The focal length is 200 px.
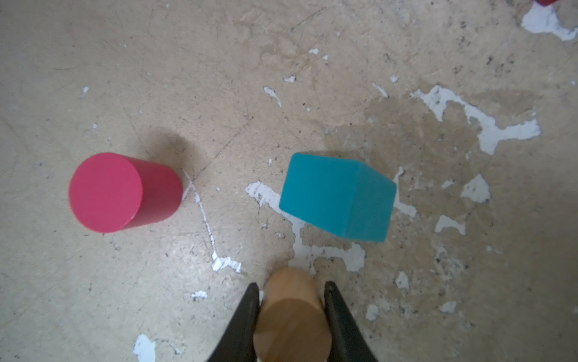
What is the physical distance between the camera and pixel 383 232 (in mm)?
103

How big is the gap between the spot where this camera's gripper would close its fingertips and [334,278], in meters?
0.028

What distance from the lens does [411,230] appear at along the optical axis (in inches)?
4.24

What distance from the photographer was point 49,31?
116mm

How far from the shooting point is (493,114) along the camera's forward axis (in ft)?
0.361

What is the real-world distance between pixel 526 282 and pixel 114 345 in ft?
0.716

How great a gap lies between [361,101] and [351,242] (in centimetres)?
7.2

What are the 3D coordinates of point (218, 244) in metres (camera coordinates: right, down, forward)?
(-0.037, 0.032, 0.109)

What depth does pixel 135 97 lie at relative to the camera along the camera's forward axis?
0.372 feet

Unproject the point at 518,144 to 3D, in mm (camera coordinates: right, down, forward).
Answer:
(124, -18, 109)

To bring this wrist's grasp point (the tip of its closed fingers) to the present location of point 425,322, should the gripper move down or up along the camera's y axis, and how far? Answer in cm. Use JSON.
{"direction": "down", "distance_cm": 1.8}

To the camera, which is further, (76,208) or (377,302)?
(377,302)

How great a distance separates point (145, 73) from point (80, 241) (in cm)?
9.3

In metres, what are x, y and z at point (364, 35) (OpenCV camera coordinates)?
(0.042, -0.076, 0.113)

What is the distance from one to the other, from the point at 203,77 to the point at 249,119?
0.113ft

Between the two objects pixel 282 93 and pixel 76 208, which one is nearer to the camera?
pixel 76 208

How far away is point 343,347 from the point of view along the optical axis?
6.2cm

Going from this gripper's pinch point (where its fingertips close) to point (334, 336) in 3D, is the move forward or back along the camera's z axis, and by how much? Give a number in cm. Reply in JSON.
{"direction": "back", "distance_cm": 2.5}

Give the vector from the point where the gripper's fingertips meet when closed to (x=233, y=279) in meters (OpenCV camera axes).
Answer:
(-0.028, -0.001, 0.013)

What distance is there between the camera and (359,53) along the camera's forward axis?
0.370 ft

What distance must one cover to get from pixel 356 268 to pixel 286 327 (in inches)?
1.97

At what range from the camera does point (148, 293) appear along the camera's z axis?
10.8cm

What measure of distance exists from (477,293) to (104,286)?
7.75 inches

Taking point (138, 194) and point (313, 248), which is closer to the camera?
point (138, 194)

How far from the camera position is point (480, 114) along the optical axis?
0.362ft
